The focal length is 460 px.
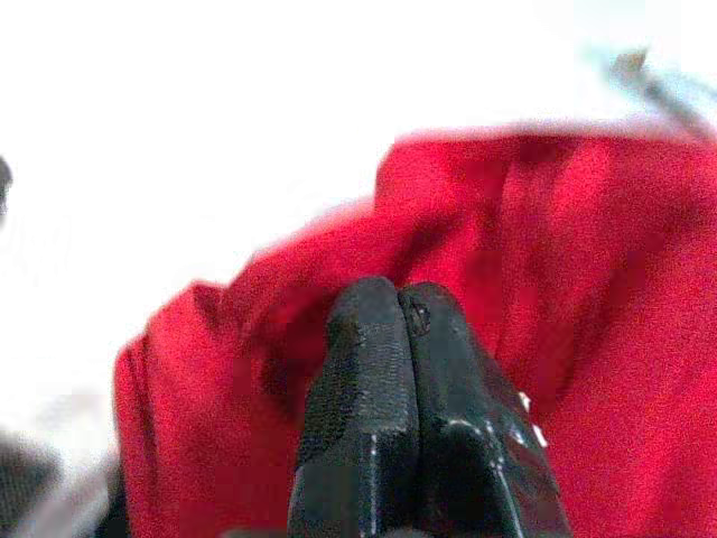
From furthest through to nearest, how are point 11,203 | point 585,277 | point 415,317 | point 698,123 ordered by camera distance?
point 698,123 > point 11,203 > point 585,277 > point 415,317

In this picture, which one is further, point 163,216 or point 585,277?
point 163,216

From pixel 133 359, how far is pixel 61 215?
0.245 feet

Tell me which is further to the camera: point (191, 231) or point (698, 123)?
point (698, 123)

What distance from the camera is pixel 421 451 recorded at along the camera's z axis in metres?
0.059

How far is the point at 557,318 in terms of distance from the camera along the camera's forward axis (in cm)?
10.5

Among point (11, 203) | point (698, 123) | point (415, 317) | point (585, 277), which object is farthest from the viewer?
point (698, 123)

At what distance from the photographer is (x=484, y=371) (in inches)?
2.53

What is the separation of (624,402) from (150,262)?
0.160 metres

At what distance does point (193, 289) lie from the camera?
0.138 m

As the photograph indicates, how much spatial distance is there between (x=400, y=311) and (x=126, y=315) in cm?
11.6

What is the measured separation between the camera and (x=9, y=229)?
16.1cm

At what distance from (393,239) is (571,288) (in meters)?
0.045

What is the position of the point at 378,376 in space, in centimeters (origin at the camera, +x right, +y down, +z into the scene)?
(0.2, 1.4, 6.2)

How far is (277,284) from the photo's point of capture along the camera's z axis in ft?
0.368

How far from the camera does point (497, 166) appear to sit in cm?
13.2

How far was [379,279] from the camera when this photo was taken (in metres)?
0.086

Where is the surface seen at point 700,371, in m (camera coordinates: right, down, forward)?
(0.065, 0.019, 0.086)

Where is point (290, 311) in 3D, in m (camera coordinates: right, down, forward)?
(-0.017, 0.009, 0.112)

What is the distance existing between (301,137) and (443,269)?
0.566ft

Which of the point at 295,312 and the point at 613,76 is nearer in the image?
the point at 295,312

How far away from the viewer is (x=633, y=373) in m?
0.088

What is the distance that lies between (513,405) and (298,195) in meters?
0.183
